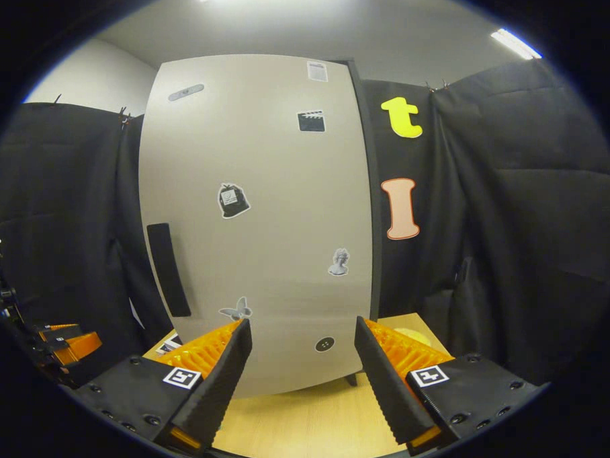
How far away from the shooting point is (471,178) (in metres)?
0.727

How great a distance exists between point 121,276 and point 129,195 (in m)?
0.458

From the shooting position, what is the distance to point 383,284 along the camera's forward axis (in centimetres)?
95.9

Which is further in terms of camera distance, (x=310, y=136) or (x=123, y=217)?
(x=123, y=217)

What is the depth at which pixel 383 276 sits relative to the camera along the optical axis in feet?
3.130

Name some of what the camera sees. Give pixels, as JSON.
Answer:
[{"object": "handle", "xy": [168, 270]}]

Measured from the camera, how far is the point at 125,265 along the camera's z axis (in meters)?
0.771

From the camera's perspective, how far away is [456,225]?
0.849 meters

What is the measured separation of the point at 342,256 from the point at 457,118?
1006mm

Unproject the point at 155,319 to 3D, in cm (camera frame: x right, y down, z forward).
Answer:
(-80.3, 54.7, 85.0)

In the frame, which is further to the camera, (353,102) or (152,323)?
(152,323)

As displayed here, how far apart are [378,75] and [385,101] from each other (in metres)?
0.231

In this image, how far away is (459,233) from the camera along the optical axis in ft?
2.774

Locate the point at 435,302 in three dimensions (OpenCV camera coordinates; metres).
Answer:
(0.689, 0.432, 0.915)

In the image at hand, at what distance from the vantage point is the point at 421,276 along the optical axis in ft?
3.170

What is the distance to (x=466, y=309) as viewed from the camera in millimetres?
758

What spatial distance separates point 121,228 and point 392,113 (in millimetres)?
1464

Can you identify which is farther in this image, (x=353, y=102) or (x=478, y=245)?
(x=478, y=245)
